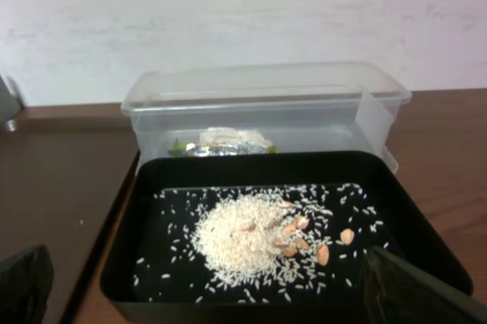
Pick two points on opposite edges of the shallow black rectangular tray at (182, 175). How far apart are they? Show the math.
Physical size ≈ 26.6 cm
Opposite edges: (115, 238), (440, 238)
Size in the image = 440 − 115 = 325 px
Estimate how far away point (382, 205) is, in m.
0.323
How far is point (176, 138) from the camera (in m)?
0.367
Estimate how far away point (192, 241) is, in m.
0.315
